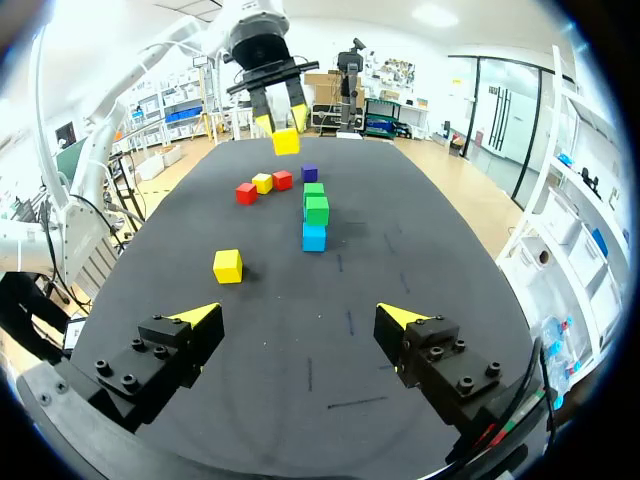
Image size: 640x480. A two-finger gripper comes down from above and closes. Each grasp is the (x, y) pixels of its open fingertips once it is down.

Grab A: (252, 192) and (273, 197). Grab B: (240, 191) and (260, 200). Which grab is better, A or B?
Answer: B

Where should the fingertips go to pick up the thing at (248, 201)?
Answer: [[226, 199], [268, 196]]

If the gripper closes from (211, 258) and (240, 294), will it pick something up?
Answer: Yes

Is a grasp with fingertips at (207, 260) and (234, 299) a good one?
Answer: No

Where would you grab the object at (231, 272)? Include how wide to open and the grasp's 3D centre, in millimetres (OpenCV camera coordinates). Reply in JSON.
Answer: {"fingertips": [[212, 272], [250, 270]], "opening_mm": 52, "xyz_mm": [-97, 50, 258]}

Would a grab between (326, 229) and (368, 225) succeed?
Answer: No

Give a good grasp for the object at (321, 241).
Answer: [[295, 224], [335, 225]]

